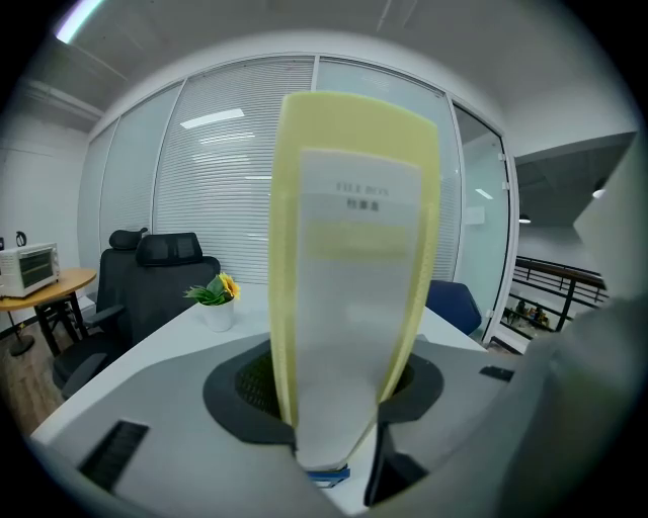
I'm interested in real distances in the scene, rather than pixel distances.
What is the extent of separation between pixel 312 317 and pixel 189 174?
1144mm

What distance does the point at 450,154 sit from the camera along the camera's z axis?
30.71 inches

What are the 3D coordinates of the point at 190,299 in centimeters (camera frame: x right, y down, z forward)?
(-61.8, 20.0, 56.9)

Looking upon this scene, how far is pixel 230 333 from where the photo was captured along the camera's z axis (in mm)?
375

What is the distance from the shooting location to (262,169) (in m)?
0.72

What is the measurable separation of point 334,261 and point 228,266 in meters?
0.90

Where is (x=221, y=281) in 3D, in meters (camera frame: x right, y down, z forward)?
(-0.302, 0.073, 0.402)

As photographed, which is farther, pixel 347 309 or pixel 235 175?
pixel 235 175

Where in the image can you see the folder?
(349, 264)

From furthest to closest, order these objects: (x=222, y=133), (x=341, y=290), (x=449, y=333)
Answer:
(x=222, y=133)
(x=449, y=333)
(x=341, y=290)

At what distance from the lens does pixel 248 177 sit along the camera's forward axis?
719 millimetres

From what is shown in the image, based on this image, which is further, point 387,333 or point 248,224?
point 248,224

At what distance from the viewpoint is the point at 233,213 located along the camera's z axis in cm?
74.1

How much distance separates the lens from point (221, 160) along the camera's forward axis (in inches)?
27.11

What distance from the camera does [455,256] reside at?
0.88m

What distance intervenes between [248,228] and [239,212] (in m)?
0.10

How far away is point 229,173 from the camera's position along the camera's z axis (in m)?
0.71

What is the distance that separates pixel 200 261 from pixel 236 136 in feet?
2.42
